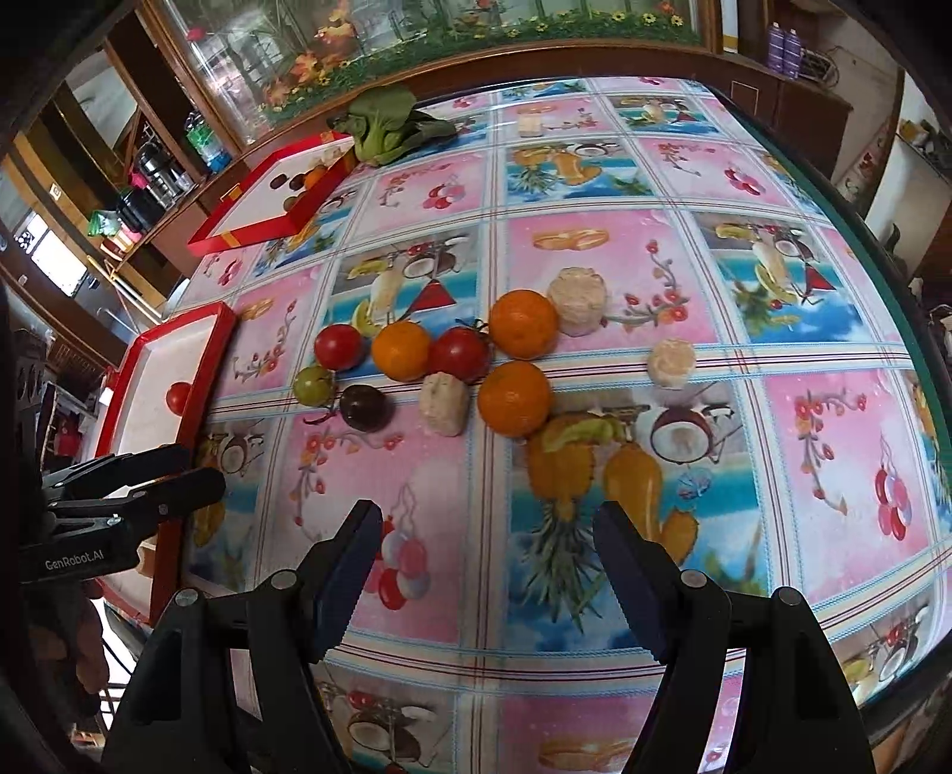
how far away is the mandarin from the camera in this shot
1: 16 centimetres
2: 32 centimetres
1
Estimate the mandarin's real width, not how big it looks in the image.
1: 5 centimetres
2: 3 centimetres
2
